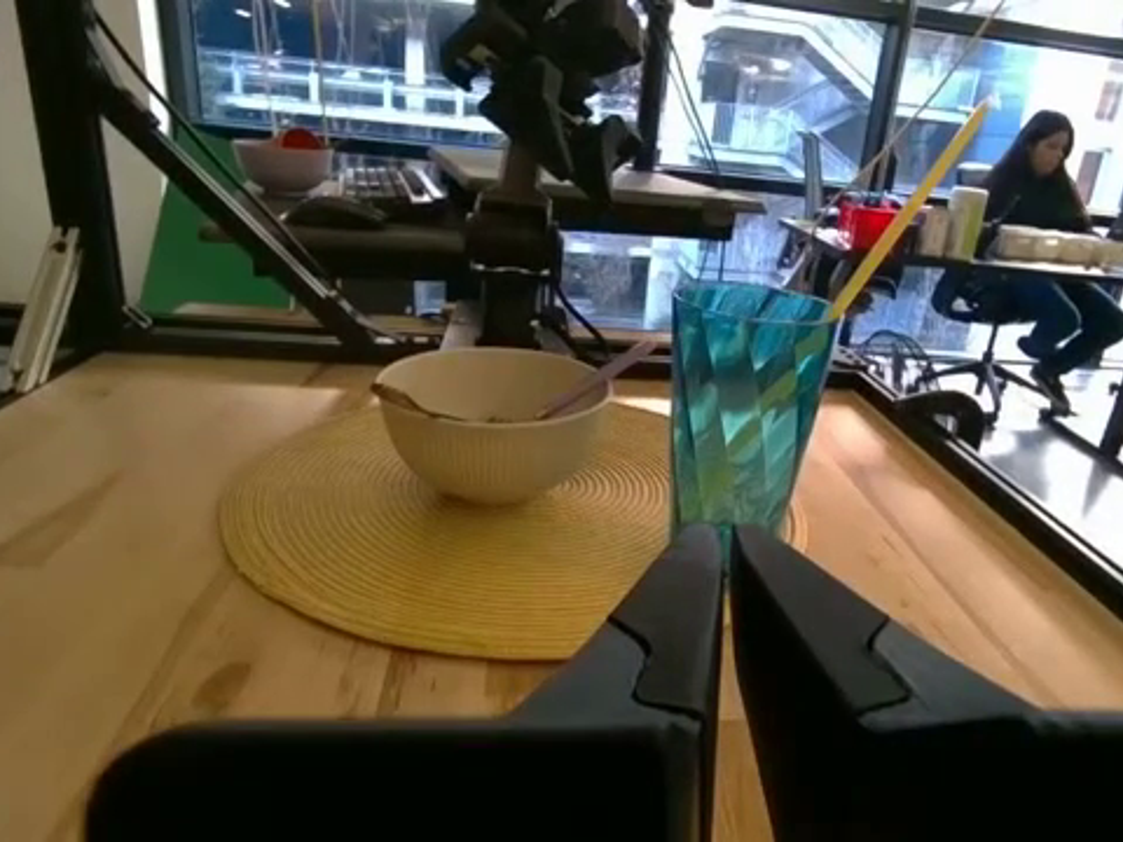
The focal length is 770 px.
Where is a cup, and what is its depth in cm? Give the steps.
Position in the image: (752, 330)
Endpoints: (672, 415), (815, 415)
Apparent size = 815 − 672 = 143 px
True size ≈ 6.9 cm
Distance from the camera = focal length × true size / apparent size = 770 × 6.9 / 143 = 37.2 cm
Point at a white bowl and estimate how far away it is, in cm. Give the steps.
Position in the image: (284, 171)
Endpoints: (236, 161), (331, 175)
Apparent size = √((331 − 236)² + (175 − 161)²) = 96 px
True size ≈ 15.2 cm
Distance from the camera = focal length × true size / apparent size = 770 × 15.2 / 96 = 121.9 cm
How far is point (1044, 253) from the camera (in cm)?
245.4
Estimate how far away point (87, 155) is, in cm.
59.7
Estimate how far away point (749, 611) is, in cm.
9.0
